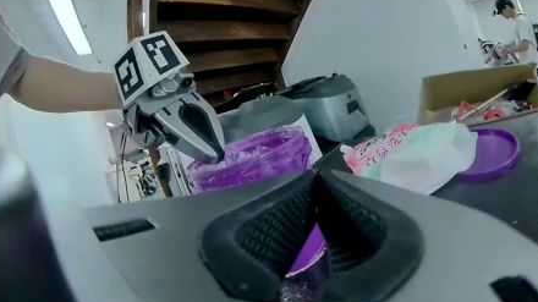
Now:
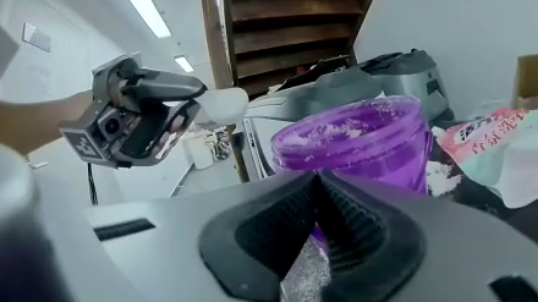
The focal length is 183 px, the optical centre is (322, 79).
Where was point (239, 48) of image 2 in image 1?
hidden
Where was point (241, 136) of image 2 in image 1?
[166, 167]
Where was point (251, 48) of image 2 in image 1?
hidden
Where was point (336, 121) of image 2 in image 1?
[248, 148]
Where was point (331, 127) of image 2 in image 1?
[244, 154]
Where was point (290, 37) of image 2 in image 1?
[217, 61]
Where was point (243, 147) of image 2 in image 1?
[170, 178]
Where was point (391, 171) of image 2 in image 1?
hidden
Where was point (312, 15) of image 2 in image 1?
[239, 39]
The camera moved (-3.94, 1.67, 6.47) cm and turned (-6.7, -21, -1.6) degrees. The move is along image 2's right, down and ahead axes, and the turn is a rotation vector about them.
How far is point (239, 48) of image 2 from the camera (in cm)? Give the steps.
Match in image 1: hidden, so can't triangulate
Depth ~ 133.7 cm
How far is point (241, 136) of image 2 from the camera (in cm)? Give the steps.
Match in image 1: (166, 167)
Lens distortion: too large to triangulate
Depth ~ 76.6 cm
